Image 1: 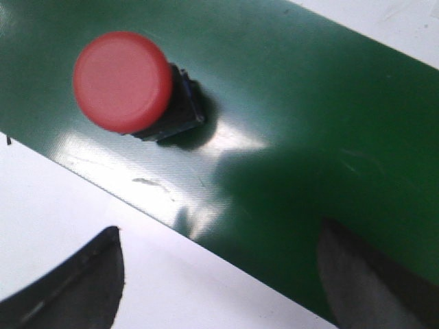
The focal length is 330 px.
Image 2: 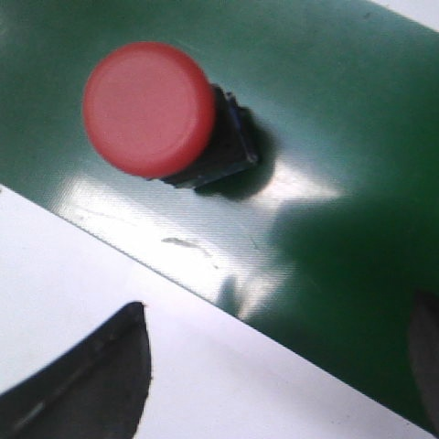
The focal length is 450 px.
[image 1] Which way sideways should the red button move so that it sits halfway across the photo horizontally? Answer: Right
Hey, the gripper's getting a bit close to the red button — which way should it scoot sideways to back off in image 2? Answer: Right
